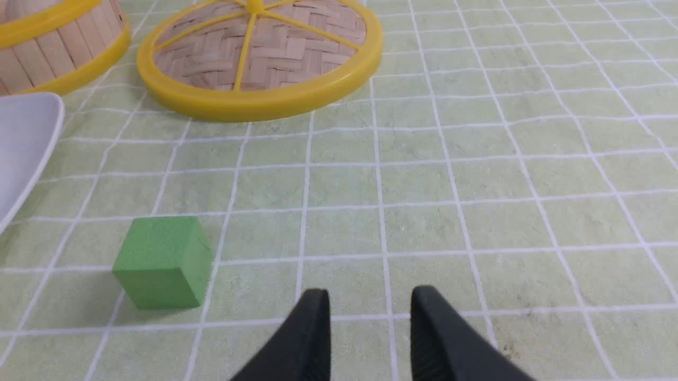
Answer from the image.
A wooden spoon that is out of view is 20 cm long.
Figure out the depth difference between the spot at (383, 101) and the closer spot at (464, 219)
=> The difference in camera distance, the spot at (383, 101) minus the spot at (464, 219), is 0.096 metres.
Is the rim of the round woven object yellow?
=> Yes, it's yellow.
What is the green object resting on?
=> It is resting on a pale surface with a grid of white lines.
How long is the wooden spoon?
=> The wooden spoon is 20 cm long.
Which is further into the scene, the spot at pixel (24, 138) or the spot at (229, 265)?
=> For the spot at pixel (24, 138) versus the spot at (229, 265), the deeper object is the spot at pixel (24, 138).
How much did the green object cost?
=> I can't tell its price from the photo.
Find which of the spot at (238, 355) and the spot at (95, 69) lies farther from the camera.
=> Measured from the camera, the farther of the spot at (238, 355) and the spot at (95, 69) is the spot at (95, 69).
